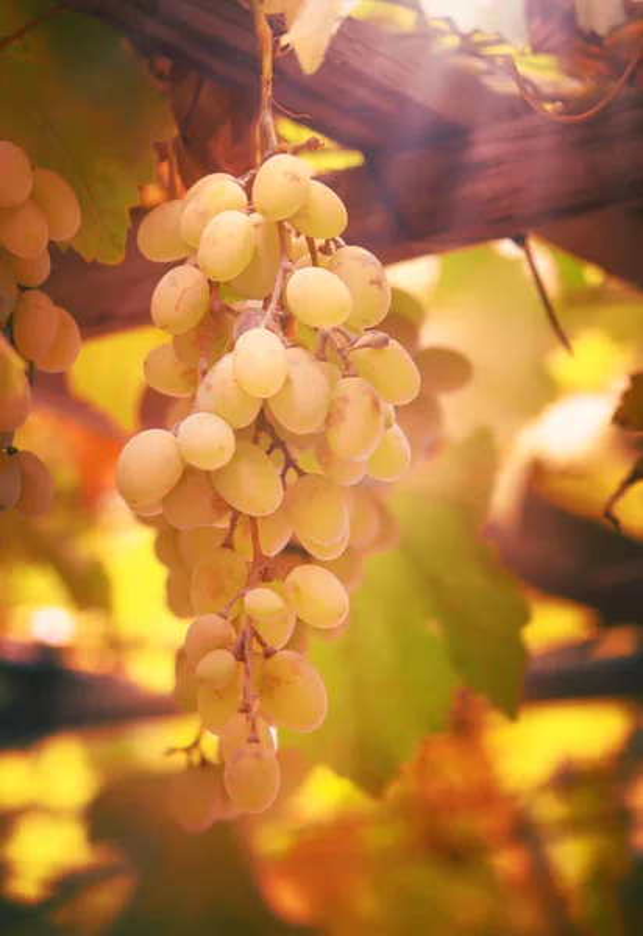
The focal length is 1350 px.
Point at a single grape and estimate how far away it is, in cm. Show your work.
Position in the image: (292, 693)
Edge pixels: (275, 654), (308, 730)
Span in the image = sqrt((308 - 275)^2 + (730 - 654)^2) = 83 px
True span: about 2.5 cm
Distance from the camera = focal length * true span / span in the image = 1350 * 2.5 / 83 = 40.7 cm
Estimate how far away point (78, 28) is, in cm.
48.2
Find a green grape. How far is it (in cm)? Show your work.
Position in the image: (362, 286)
Edge pixels: (350, 247), (375, 323)
Span in the image = sqrt((375 - 350)^2 + (323 - 247)^2) = 80 px
True span: about 2.4 cm
Distance from the camera = focal length * true span / span in the image = 1350 * 2.4 / 80 = 40.5 cm
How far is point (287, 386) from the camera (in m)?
0.374
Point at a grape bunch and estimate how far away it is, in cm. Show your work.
Position in the image: (267, 446)
Edge pixels: (253, 811), (277, 156)
Span in the image = sqrt((277 - 253)^2 + (811 - 156)^2) = 655 px
True span: about 19.3 cm
Distance from the camera = focal length * true span / span in the image = 1350 * 19.3 / 655 = 39.8 cm
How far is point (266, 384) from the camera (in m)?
0.365
